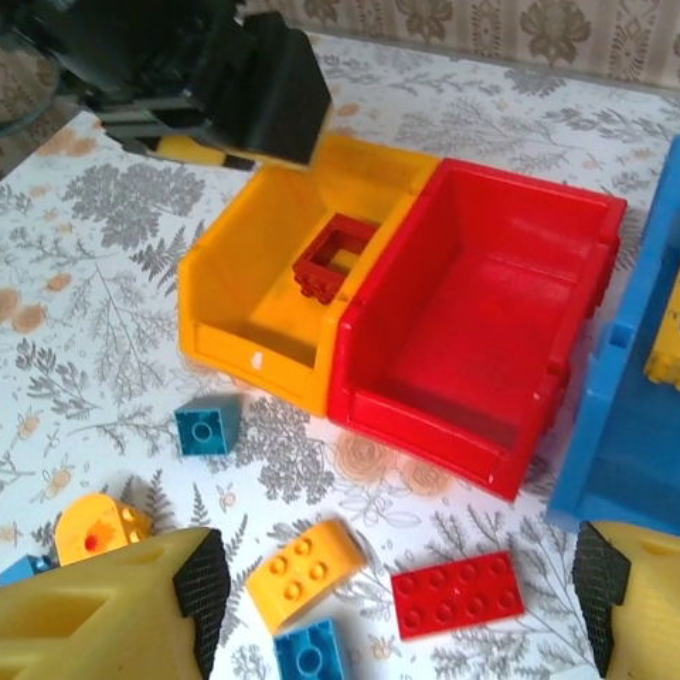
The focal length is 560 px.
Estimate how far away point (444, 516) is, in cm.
31.9
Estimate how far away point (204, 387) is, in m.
0.393
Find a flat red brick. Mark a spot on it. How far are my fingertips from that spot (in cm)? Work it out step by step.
Where the fingertips would meet: pixel (400, 550), depth ≈ 9.3 cm
Flat red brick: pixel (458, 591), depth ≈ 27.9 cm
Ahead = object depth - fingertip depth = 27.9 - 9.3 = 18.6 cm
Right of the fingertips ≈ 3.2 cm
Down from the fingertips ≈ 9.2 cm
Total distance = √(ahead² + right² + down²) = √(18.6² + 3.2² + 9.2²) = 21.0 cm
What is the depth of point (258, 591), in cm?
29.9
